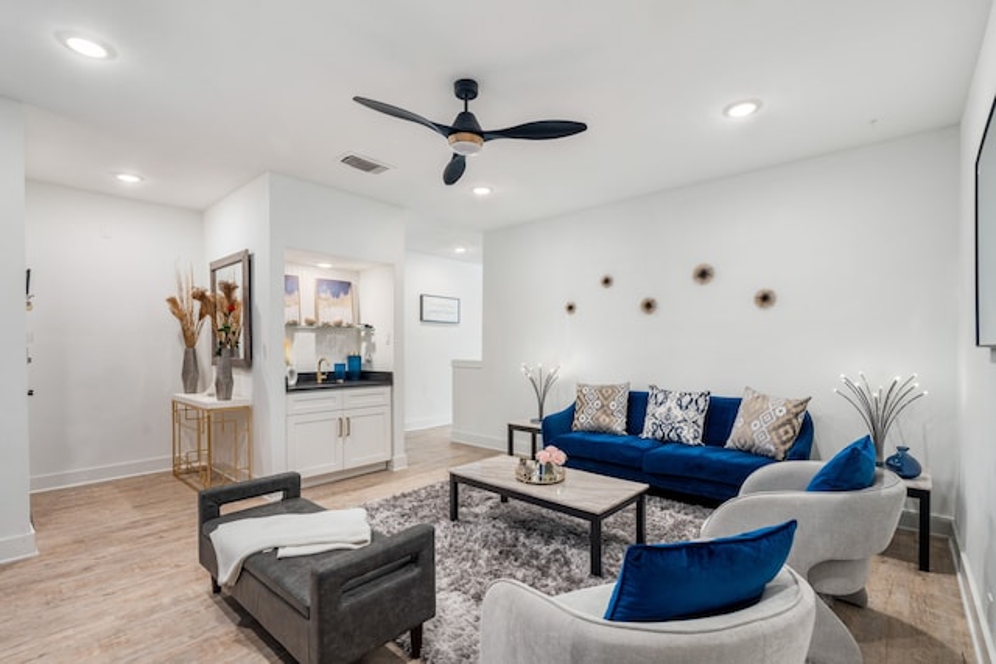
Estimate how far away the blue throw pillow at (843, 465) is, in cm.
214.5
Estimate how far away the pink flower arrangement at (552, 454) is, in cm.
309.0
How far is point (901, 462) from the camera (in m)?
3.016
